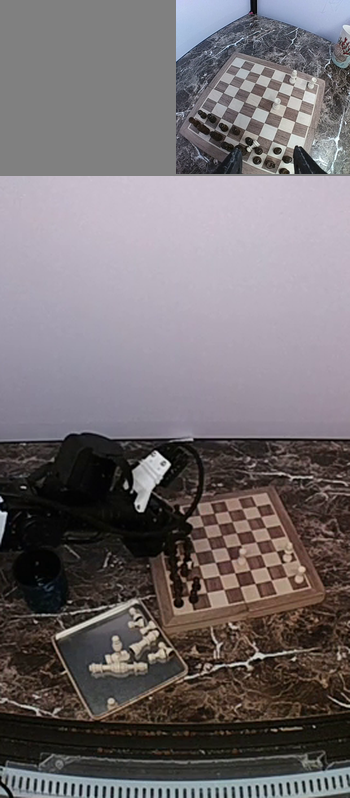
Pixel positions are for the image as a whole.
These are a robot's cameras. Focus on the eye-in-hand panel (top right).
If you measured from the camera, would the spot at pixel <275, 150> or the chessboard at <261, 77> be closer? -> spot at pixel <275, 150>
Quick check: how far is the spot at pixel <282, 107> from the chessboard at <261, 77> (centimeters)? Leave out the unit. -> 9.7
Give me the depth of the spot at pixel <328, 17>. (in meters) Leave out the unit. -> 0.474
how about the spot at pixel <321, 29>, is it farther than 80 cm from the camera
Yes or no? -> no
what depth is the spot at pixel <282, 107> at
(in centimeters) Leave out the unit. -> 27.8
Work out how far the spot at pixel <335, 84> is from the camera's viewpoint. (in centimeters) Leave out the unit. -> 35.0
